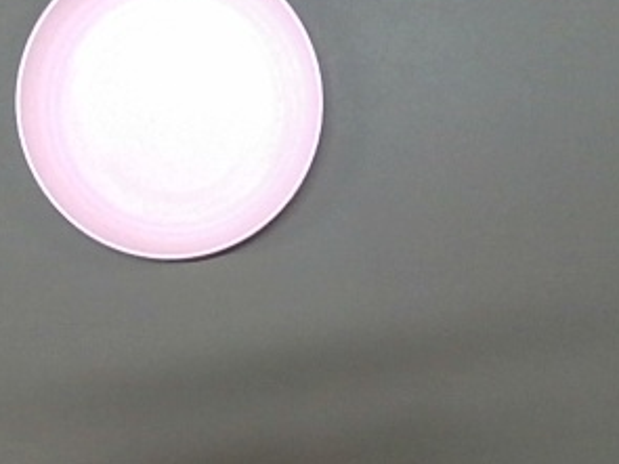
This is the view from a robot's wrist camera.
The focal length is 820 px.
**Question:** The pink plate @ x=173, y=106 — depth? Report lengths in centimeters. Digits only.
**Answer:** 53.2

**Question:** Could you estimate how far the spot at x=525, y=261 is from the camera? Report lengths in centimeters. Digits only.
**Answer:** 55.6

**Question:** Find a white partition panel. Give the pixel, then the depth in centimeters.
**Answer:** Not in frame.

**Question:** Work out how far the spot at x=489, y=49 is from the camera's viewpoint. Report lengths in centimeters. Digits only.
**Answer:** 54.2

